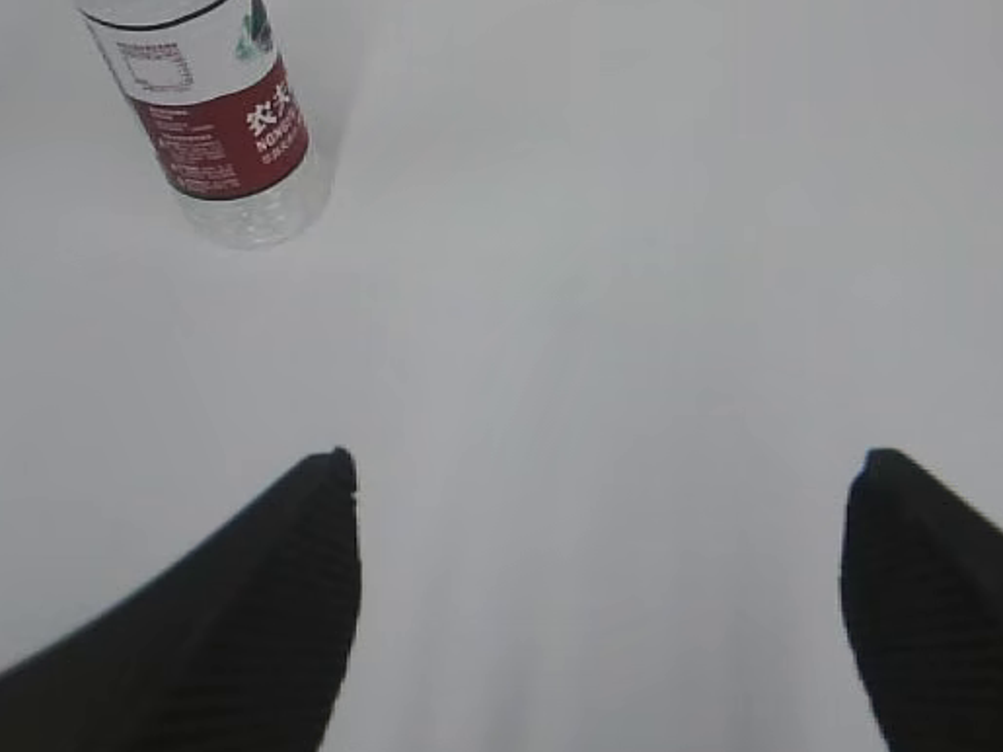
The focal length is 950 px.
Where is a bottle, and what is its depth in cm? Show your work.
Pixel: (187, 47)
Opposite edges: (107, 66), (263, 4)
Span in the image = √((263 − 107)² + (66 − 4)²) = 168 px
Actual span ≈ 5.9 cm
Distance = focal length × actual span / span in the image = 950 × 5.9 / 168 = 33.4 cm
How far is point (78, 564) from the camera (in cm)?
33.9
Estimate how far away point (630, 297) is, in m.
0.410
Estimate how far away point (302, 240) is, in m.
0.431
